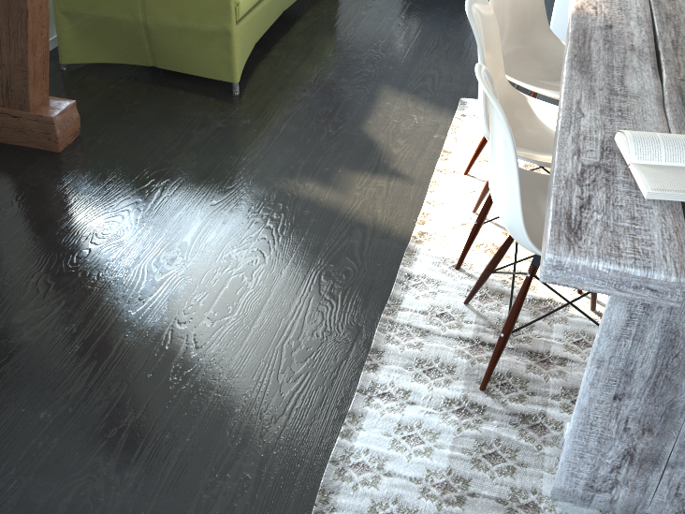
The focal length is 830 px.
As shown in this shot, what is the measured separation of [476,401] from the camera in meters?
2.18

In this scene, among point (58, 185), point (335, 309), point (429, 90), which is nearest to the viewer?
point (335, 309)

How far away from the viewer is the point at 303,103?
3.76 metres

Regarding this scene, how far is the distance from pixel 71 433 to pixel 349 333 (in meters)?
0.82

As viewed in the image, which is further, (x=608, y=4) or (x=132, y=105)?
(x=132, y=105)

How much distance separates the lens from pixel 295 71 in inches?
161

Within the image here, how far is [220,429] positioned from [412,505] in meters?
0.51

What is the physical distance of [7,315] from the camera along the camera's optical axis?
7.81ft

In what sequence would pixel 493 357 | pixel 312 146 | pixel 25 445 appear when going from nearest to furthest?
pixel 25 445, pixel 493 357, pixel 312 146

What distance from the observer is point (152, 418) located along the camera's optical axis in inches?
81.4

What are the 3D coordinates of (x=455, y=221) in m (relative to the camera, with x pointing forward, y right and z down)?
(2.95, 0.40, -0.12)

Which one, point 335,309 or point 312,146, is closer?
point 335,309

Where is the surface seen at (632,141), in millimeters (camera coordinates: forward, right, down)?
(1629, 558, -221)

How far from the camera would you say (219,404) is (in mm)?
2121

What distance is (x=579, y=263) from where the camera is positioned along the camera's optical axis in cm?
134

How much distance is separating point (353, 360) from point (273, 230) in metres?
0.72

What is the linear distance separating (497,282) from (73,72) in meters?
2.38

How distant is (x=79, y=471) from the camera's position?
1.91 meters

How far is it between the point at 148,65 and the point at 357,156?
123cm

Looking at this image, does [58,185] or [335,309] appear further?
[58,185]

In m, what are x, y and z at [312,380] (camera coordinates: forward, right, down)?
(2.22, -0.08, 0.33)

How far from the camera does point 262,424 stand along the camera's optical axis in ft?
6.79

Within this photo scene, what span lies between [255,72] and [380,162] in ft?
3.47
